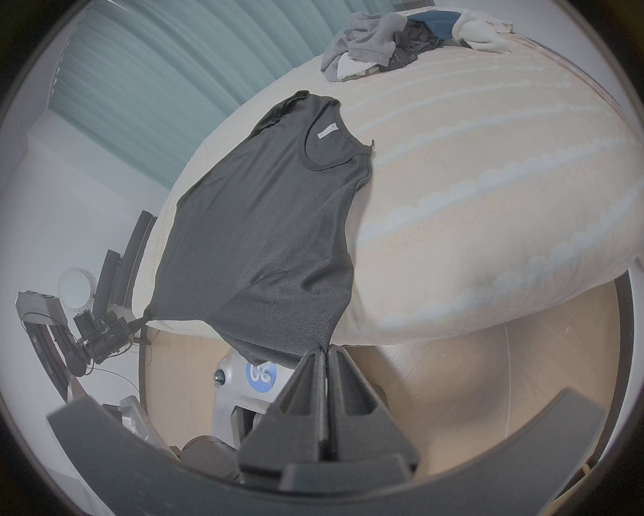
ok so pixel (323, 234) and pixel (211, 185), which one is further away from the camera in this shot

Pixel (211, 185)

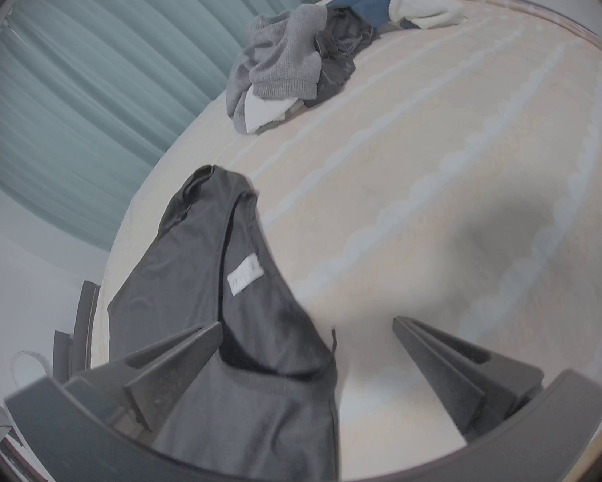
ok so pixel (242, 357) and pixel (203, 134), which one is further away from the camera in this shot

Pixel (203, 134)

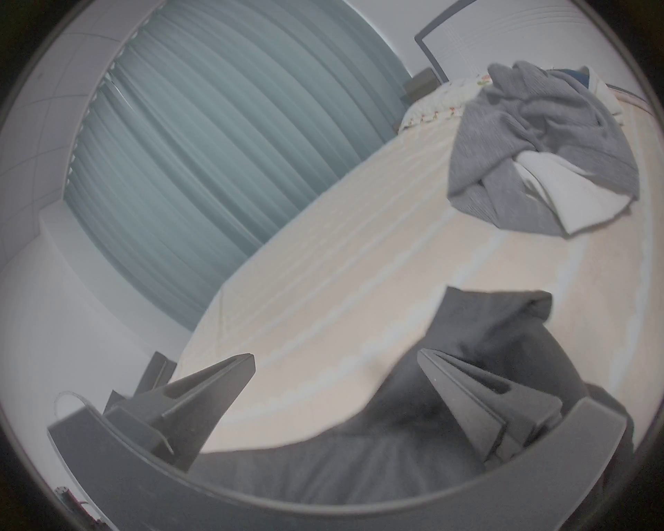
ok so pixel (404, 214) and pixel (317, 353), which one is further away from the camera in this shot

Pixel (404, 214)

